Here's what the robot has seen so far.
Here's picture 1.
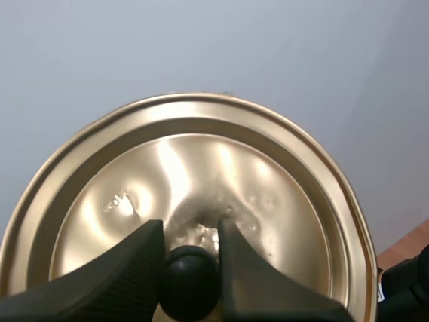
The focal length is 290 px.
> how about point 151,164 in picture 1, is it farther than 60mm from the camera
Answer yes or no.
yes
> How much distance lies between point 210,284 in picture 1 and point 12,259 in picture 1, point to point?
91mm
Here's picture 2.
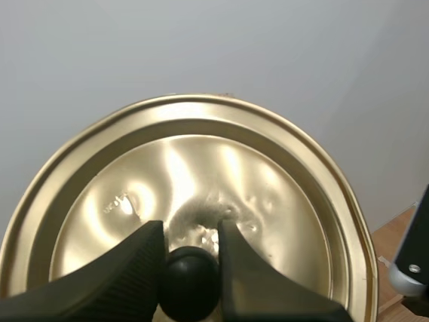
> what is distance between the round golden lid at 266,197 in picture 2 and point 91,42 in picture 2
287mm
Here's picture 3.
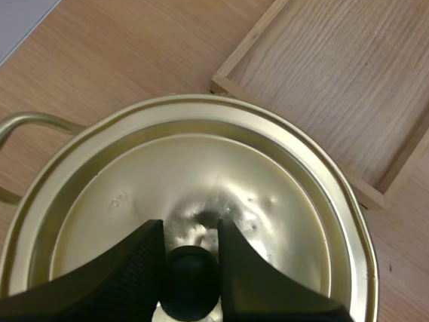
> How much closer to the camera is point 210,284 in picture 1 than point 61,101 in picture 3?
122mm
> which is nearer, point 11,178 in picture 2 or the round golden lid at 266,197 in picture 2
the round golden lid at 266,197 in picture 2
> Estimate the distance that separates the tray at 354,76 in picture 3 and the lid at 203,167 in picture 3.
163mm
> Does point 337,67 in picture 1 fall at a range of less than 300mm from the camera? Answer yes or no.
no
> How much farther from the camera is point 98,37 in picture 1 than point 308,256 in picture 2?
193mm
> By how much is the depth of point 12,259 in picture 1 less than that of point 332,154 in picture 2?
397mm
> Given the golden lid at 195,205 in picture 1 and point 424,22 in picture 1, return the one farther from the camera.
point 424,22 in picture 1
